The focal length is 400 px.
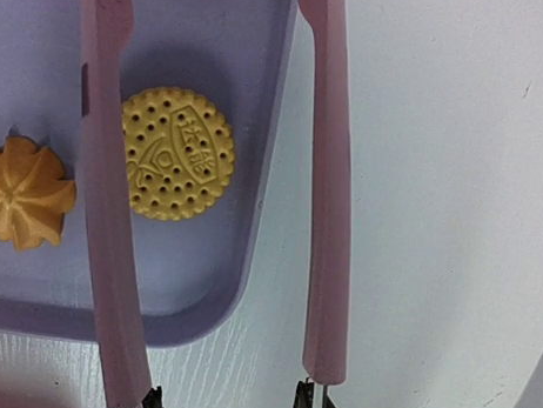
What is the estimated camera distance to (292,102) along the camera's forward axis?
0.159 m

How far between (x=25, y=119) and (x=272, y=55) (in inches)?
3.79

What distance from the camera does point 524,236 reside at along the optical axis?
0.759ft

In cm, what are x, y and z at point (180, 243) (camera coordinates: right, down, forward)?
(-3.6, 1.6, 15.7)

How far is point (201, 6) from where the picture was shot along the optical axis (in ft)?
0.449

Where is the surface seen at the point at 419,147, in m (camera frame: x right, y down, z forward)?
(0.071, -0.027, 0.185)

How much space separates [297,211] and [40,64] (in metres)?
0.119

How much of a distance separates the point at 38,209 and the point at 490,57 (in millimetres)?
227

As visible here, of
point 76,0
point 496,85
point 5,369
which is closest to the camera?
point 76,0

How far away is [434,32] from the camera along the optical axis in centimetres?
17.4

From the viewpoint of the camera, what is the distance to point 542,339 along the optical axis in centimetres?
27.9

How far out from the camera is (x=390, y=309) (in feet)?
0.672

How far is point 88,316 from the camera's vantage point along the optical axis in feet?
0.490

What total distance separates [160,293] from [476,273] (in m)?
0.181

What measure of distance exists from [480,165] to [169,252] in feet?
0.547

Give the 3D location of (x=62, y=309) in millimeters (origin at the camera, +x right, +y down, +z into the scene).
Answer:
(-85, 44, 146)

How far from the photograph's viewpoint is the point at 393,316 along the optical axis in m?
0.207

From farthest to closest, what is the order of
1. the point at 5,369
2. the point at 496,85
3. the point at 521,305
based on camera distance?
the point at 521,305, the point at 496,85, the point at 5,369

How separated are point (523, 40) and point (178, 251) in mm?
224

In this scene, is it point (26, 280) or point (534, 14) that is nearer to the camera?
point (26, 280)

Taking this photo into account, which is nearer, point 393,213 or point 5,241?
point 5,241

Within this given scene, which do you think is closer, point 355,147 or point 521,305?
point 355,147

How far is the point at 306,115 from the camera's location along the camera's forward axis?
0.535ft
